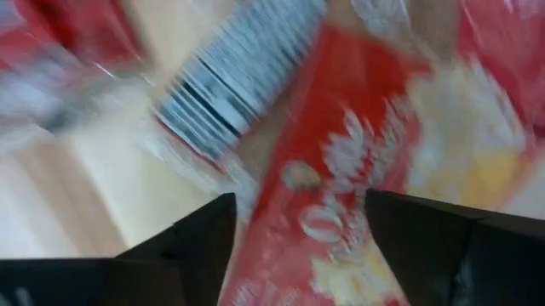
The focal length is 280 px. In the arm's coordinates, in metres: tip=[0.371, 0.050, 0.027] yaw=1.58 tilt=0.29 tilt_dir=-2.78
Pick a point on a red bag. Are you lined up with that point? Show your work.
Red bag: pixel (341, 170)
Where the gripper would land: (301, 187)
Gap right in the image ≈ 0.021 m
Gap up in the image ≈ 0.010 m
Image right, in the arm's axes = (cos(yaw), sin(yaw)) = (cos(1.58), sin(1.58)) = (-0.009, 1.000)
Image up, in the arm's axes = (-sin(yaw), cos(yaw)) = (-1.000, -0.009)
Move = gap right × image right + gap up × image up = 0.021 × (-0.009, 1.000) + 0.010 × (-1.000, -0.009) = (-0.010, 0.021) m
Goal = tip + move = (0.371, 0.050) + (-0.010, 0.021) = (0.361, 0.071) m
Length of the move = √((-0.010)² + 0.021²) = 0.023 m
Lined up (within 0.02 m)? 0.023 ≥ 0.02, so no
